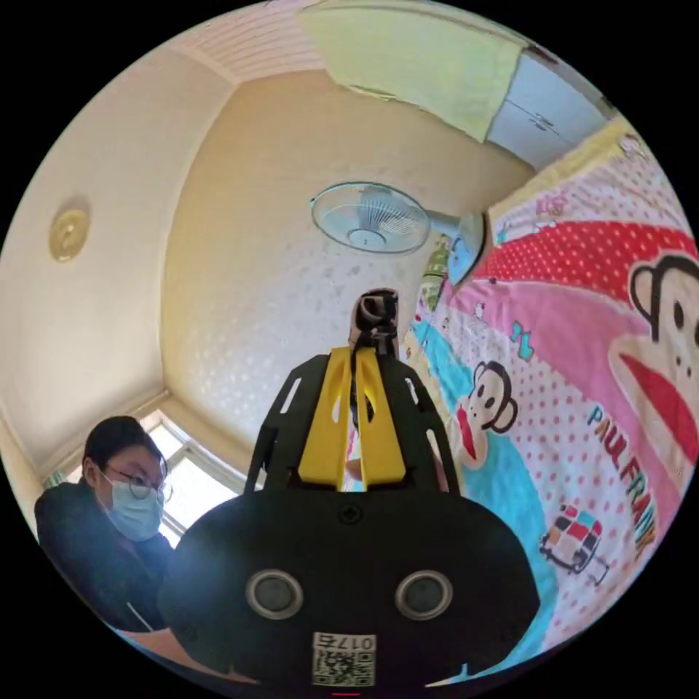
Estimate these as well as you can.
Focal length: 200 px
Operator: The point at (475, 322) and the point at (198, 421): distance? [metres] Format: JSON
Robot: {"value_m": 2.59}
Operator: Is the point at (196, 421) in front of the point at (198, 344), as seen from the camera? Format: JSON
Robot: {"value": false}
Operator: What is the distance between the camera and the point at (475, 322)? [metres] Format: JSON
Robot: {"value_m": 0.43}
